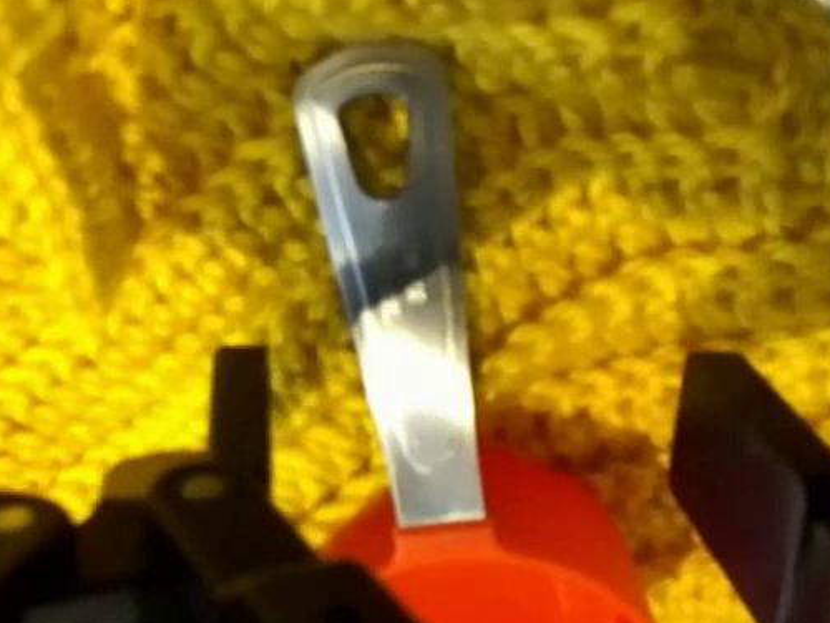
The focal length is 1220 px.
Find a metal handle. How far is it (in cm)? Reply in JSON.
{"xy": [390, 235], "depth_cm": 16.3}
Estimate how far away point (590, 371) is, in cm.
19.1
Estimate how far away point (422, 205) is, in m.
0.161
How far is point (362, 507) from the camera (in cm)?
18.5
